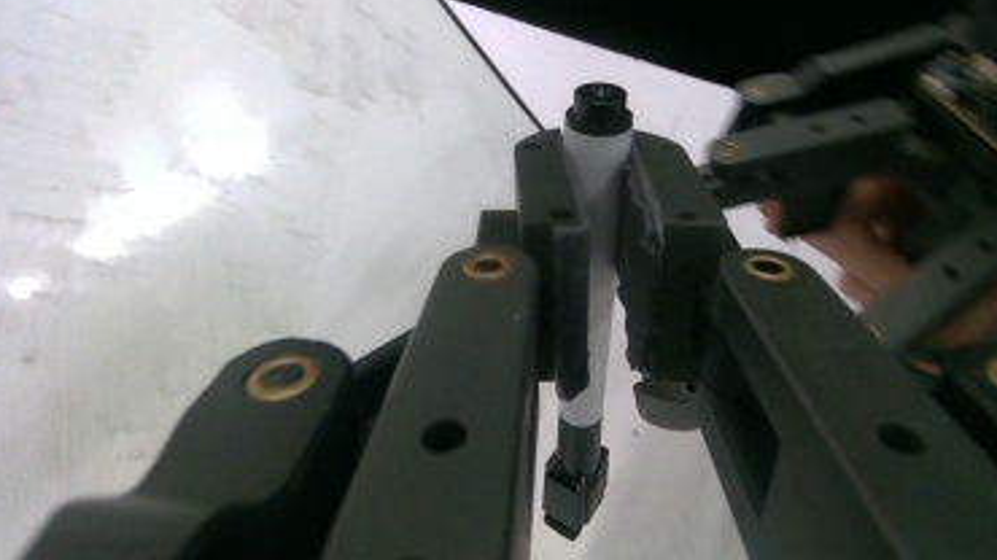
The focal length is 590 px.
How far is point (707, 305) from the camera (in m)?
0.085
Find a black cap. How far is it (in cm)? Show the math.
Position in the image: (599, 117)
Edges: (569, 110), (626, 110)
Size in pixels = 626 - 569 = 57 px
Actual size ≈ 1.0 cm
Distance = focal length * actual size / size in pixels = 590 * 1.0 / 57 = 10.4 cm
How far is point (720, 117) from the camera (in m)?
0.415
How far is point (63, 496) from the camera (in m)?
0.129
